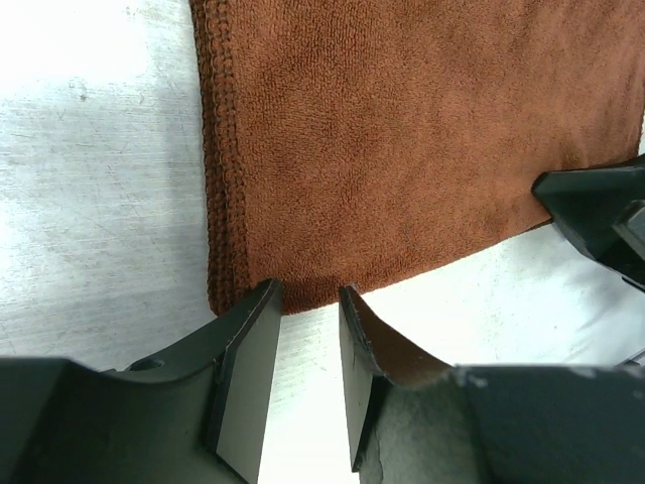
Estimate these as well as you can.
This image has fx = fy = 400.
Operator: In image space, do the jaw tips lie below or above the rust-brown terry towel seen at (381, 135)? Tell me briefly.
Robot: In the camera image, the jaw tips are below the rust-brown terry towel seen at (381, 135).
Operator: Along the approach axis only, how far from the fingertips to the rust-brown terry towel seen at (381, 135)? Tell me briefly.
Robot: Close to 1.9 inches.
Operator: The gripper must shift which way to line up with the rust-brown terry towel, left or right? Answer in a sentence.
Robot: It's right for the rust-brown terry towel.
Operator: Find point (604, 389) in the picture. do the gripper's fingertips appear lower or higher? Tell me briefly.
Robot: The gripper's fingertips are higher in the picture.
